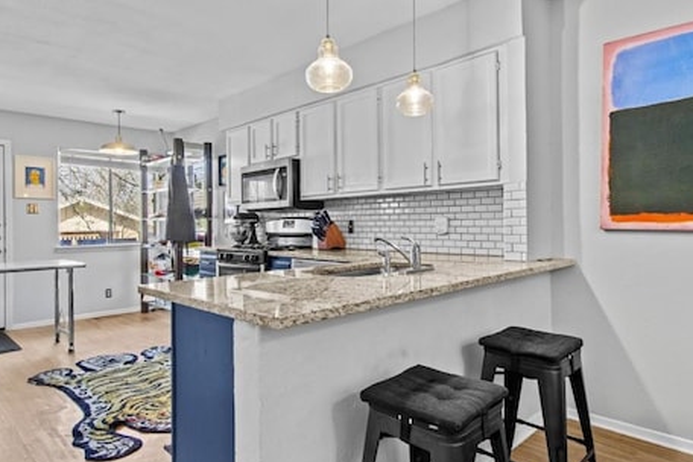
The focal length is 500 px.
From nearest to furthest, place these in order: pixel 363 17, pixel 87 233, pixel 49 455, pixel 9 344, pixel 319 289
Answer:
pixel 319 289 < pixel 49 455 < pixel 363 17 < pixel 9 344 < pixel 87 233

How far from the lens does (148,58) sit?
3.97 meters

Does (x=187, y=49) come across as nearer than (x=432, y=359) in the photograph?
No

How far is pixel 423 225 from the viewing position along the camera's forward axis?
12.3 ft

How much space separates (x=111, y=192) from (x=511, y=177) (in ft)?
18.1

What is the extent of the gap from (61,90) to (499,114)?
166 inches

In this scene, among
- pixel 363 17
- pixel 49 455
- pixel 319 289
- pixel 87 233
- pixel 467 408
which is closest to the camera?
pixel 467 408

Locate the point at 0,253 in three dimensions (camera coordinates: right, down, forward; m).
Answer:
(-3.92, 0.24, 5.60)

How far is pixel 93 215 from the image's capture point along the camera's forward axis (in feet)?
21.2

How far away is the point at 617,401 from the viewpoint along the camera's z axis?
2917 mm

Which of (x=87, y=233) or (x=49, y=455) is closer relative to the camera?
(x=49, y=455)

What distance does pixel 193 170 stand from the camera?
21.6ft

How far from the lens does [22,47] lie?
364cm

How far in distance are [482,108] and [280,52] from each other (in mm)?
1803

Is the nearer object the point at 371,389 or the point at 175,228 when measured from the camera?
the point at 371,389

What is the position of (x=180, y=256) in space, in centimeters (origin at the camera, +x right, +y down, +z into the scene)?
(-198, 29, 590)

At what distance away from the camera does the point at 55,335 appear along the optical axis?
17.0ft

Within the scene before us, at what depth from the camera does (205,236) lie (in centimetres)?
612

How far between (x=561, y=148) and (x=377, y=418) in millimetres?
2164

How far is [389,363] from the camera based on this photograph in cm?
194

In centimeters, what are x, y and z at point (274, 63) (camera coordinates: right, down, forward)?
(-62, -145, 420)

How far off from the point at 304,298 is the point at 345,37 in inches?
102

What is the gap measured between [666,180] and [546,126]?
0.70 m
